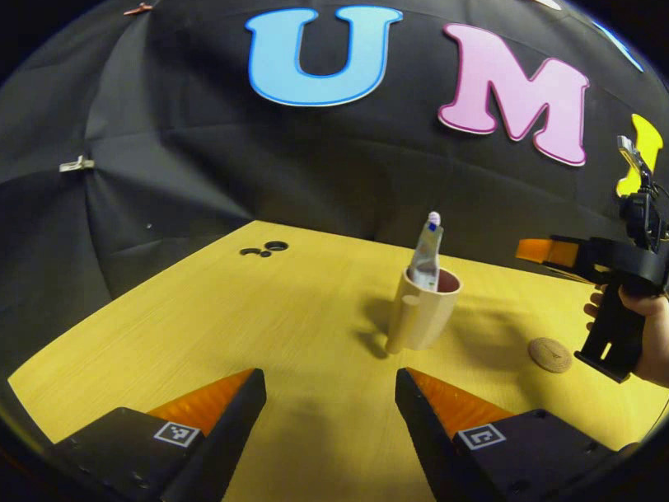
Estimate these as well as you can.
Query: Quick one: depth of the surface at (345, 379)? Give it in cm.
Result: 24 cm.
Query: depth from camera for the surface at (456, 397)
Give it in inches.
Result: 4 in.
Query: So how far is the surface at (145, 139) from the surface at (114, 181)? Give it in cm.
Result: 14 cm.
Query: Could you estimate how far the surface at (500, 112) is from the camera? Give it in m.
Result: 0.36 m.
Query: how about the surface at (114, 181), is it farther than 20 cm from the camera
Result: Yes.
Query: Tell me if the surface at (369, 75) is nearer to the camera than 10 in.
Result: No.
